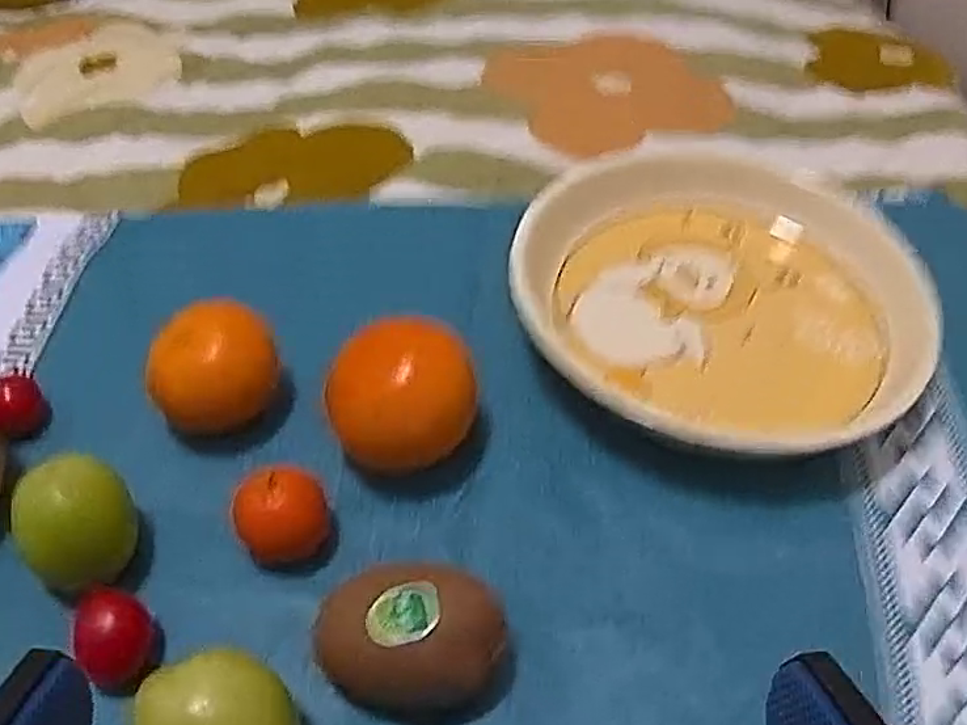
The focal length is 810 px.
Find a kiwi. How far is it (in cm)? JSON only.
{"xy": [410, 635], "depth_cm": 24.0}
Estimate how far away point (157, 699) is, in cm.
22.5
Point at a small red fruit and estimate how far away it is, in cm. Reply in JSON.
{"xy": [112, 637], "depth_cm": 26.4}
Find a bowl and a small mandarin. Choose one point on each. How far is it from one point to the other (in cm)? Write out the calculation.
Bowl: at (921, 340), depth ≈ 30.5 cm
Small mandarin: at (279, 513), depth ≈ 28.7 cm
Gap in the image plane ≈ 28.1 cm
Depth gap = 30.5 − 28.7 = 1.8 cm
Distance = √(gap in the image plane² + depth gap²) = √(28.1² + 1.8²) = 28.2 cm
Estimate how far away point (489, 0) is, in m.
1.01
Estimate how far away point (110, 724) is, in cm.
26.7
